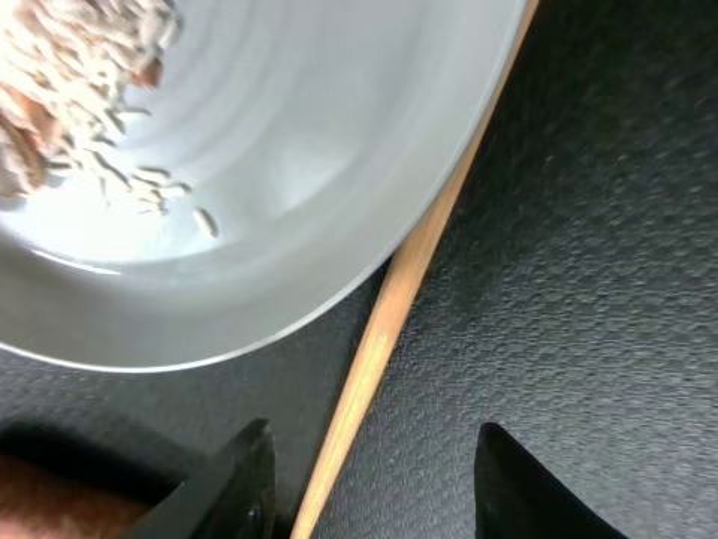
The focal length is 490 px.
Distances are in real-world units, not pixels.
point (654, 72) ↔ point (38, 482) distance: 192 mm
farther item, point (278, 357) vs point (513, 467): point (278, 357)
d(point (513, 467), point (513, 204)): 47 mm
